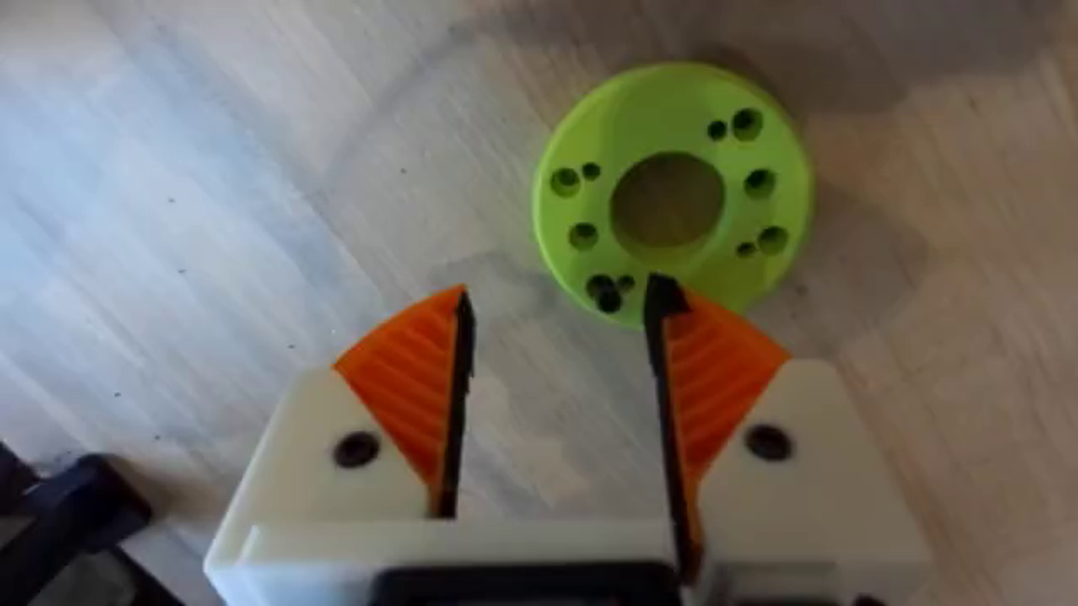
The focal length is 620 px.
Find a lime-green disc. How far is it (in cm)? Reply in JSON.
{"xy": [676, 108], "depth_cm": 19.0}
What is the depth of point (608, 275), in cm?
21.2
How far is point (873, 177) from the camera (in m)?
0.210
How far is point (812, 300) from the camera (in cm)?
22.7
